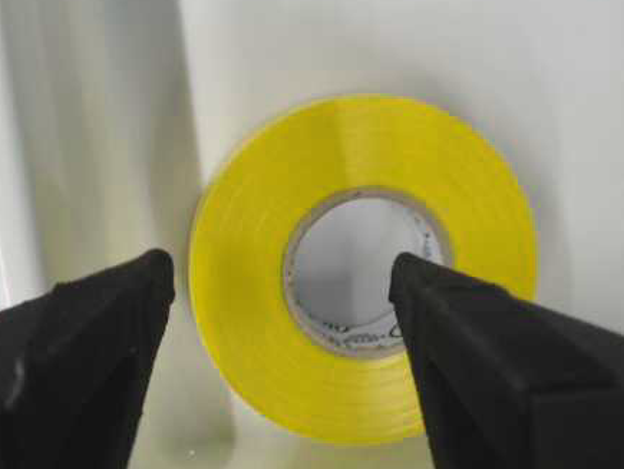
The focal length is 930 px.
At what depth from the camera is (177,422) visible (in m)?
0.211

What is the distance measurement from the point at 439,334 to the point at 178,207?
93mm

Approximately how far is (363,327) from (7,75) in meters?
0.098

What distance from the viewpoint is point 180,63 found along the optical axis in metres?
0.201

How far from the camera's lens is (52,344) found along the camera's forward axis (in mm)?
101

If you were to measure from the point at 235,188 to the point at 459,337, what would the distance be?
8.3 centimetres

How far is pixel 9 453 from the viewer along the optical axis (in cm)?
8.3

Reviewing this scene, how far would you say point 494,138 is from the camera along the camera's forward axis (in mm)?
215

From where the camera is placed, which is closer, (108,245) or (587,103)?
(108,245)

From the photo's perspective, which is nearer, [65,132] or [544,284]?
[65,132]

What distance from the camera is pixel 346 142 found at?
19.1 centimetres

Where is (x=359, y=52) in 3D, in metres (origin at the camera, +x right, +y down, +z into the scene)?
(0.010, -0.040, 0.207)

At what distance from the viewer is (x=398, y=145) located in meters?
0.193

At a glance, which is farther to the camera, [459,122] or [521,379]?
[459,122]

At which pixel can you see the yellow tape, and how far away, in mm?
[362, 145], 192 mm

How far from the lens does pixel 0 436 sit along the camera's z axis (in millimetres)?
81

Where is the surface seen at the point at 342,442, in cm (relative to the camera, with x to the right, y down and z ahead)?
(0.6, 4.4, 19.9)
